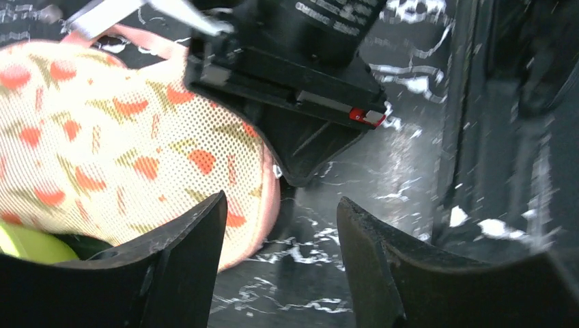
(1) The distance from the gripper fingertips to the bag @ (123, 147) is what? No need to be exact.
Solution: It measures 15 cm.
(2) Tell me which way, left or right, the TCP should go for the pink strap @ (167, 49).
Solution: Left, judging by the image.
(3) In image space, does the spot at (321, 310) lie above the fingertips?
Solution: No.
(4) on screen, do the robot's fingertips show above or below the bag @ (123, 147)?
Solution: In the picture, the robot's fingertips are below the bag @ (123, 147).
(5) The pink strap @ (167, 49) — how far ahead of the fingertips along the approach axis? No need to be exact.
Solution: Estimated 21 cm.
